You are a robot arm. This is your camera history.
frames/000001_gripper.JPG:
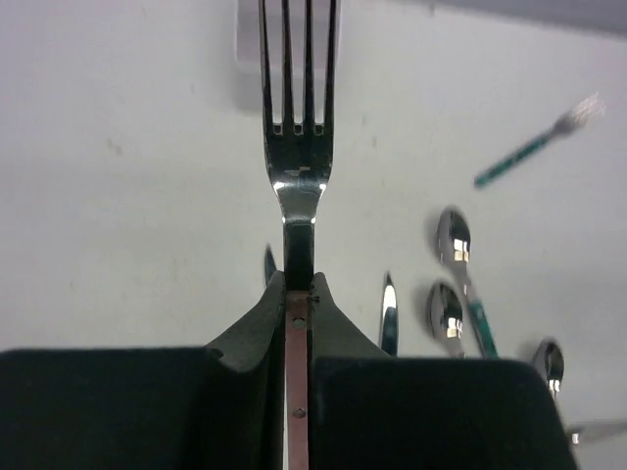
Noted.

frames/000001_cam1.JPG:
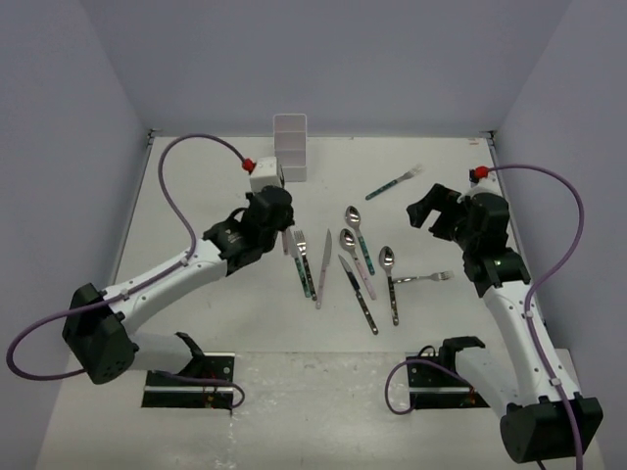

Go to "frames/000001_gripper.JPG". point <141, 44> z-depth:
40 cm
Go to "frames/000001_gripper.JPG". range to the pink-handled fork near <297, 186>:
13 cm
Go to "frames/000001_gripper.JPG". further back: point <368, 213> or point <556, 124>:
Point <556, 124>
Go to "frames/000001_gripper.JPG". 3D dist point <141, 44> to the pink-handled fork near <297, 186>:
37 cm
